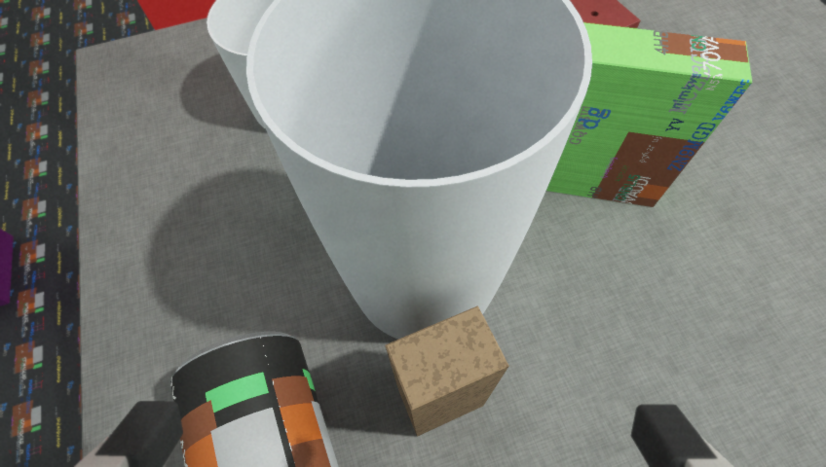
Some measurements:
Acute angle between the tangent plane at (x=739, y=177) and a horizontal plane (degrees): 0
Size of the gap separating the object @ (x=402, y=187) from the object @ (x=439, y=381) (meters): 0.011
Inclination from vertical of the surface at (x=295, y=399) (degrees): 36
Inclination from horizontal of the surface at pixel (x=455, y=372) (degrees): 0
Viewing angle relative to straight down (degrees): 28
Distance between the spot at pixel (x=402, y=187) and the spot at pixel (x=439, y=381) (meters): 0.100
